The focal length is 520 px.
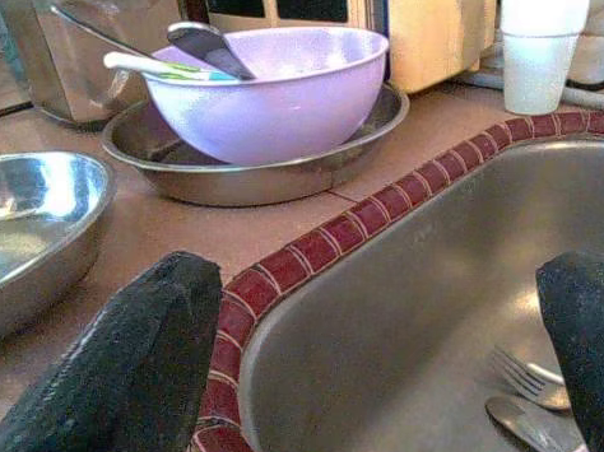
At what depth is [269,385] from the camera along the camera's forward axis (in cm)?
20.4

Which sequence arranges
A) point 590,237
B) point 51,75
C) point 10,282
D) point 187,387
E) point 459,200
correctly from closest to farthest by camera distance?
point 187,387, point 10,282, point 459,200, point 590,237, point 51,75

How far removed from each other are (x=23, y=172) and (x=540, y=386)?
33.6cm

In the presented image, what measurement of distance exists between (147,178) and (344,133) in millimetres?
109

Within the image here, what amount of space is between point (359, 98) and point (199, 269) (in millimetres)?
205

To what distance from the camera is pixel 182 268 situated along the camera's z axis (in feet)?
0.284

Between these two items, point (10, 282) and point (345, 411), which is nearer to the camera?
point (10, 282)

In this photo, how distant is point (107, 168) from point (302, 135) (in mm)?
95

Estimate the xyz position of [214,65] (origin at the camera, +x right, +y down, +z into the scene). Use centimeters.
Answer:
(-4.2, -7.8, 25.2)

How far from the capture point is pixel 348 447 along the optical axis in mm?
283

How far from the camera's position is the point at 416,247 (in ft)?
0.951

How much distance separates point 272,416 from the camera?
0.664 ft

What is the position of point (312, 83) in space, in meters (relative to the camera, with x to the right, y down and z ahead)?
(0.005, -0.070, 0.252)

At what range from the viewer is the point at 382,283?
27.4 cm

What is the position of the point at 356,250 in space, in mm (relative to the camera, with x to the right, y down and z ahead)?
(27, 12, 254)

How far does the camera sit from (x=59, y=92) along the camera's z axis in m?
0.399

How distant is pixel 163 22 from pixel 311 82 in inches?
8.01

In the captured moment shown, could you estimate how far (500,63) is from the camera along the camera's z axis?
44.2cm

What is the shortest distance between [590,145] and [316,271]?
0.222 metres

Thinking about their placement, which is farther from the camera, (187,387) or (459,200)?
(459,200)

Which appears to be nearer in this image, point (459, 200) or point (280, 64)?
point (459, 200)

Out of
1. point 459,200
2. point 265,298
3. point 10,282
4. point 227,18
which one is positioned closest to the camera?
point 10,282

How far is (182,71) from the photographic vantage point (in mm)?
264
